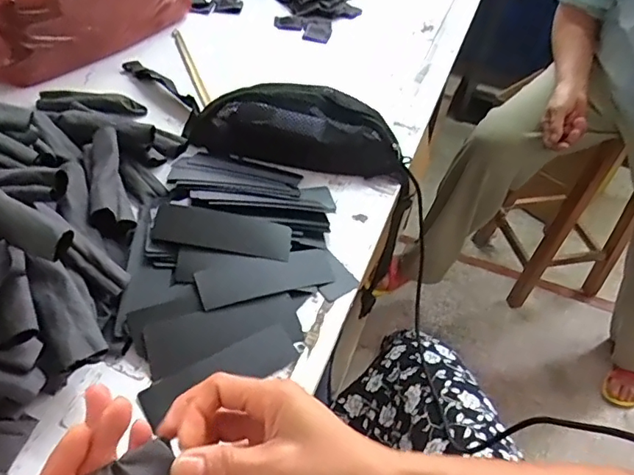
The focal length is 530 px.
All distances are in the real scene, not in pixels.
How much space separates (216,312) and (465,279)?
1.23 m

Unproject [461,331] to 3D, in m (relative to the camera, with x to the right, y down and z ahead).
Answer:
(0.402, 0.263, 1.471)

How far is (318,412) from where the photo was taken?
31.8 cm

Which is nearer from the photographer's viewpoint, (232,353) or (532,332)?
(232,353)

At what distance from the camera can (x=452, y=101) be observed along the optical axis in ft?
6.54

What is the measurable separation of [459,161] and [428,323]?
565 mm

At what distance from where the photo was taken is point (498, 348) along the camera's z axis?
4.654ft

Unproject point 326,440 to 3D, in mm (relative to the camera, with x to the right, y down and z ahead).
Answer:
(5, 116, 303)

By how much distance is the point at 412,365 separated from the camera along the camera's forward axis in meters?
0.70

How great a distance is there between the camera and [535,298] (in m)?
1.58

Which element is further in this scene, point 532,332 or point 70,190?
point 532,332

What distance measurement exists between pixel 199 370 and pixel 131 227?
0.19m

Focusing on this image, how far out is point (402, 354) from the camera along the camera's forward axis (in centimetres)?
72.5

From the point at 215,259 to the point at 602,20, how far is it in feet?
3.14

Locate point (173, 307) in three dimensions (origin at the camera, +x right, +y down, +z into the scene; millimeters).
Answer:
(-146, 71, 535)

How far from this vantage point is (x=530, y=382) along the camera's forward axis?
1335mm

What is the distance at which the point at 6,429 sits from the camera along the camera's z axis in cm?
43.5

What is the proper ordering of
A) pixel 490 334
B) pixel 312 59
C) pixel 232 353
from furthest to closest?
1. pixel 490 334
2. pixel 312 59
3. pixel 232 353

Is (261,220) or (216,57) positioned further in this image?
(216,57)

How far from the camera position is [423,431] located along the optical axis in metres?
0.63

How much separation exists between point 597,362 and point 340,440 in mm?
1375

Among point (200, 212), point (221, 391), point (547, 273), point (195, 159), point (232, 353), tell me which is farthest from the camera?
point (547, 273)

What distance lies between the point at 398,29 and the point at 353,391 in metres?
0.68
